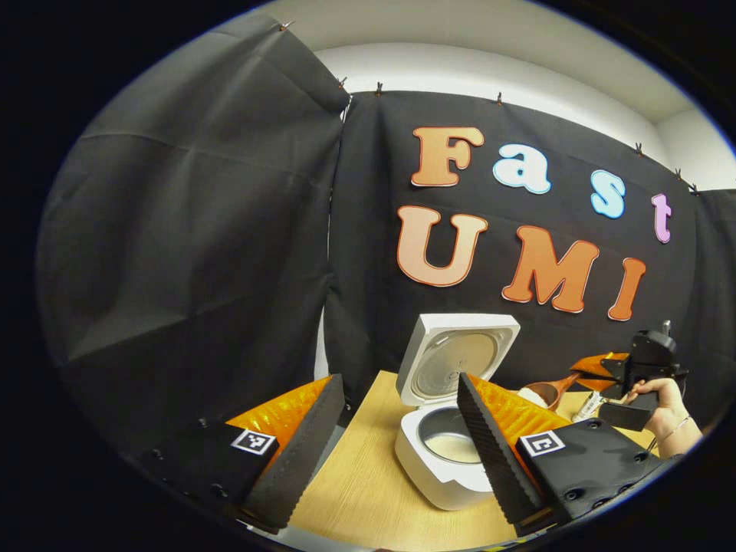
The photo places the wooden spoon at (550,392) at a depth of 11.0 inches.
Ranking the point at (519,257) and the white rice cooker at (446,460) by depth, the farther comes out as the point at (519,257).
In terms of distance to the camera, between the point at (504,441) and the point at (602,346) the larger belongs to the point at (602,346).
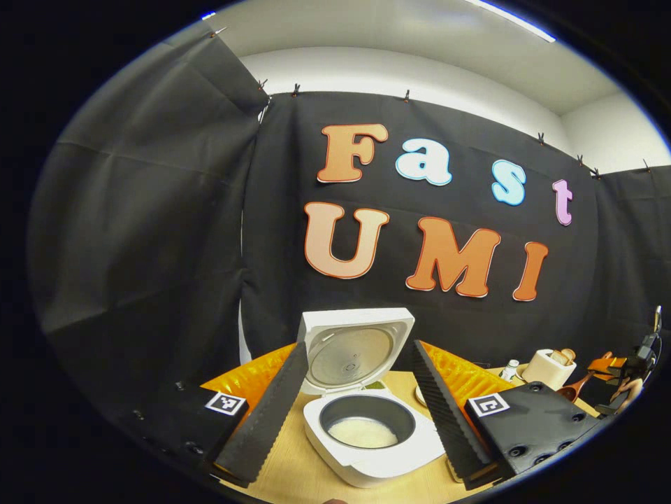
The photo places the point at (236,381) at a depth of 3.5 inches.
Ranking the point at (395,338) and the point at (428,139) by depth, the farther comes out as the point at (428,139).
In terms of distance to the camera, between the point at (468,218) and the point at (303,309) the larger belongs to the point at (303,309).
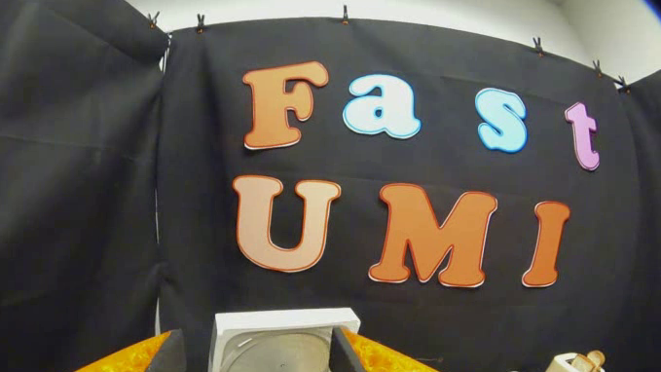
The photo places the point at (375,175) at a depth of 35.5 inches.
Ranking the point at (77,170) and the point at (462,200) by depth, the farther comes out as the point at (462,200).
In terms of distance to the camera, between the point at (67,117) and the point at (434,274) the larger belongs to the point at (434,274).
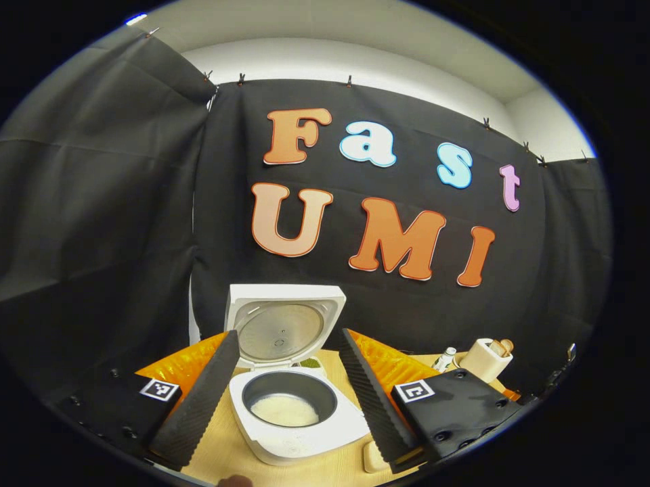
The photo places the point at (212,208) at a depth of 33.2 inches.
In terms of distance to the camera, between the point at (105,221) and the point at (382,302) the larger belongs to the point at (382,302).
